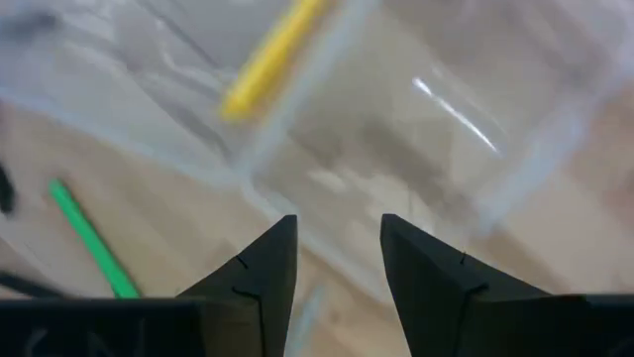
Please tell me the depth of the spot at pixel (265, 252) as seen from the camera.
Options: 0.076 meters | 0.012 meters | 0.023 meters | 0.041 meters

0.076 meters

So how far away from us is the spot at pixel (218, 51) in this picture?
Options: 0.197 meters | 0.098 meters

0.197 meters

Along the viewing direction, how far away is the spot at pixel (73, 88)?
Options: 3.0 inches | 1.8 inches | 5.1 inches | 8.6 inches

8.6 inches

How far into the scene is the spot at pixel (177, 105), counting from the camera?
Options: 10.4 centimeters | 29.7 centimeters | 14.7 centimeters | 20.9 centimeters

20.9 centimeters

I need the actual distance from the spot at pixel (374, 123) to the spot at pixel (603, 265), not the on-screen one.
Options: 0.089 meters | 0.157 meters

0.157 meters

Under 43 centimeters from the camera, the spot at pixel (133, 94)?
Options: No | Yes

Yes

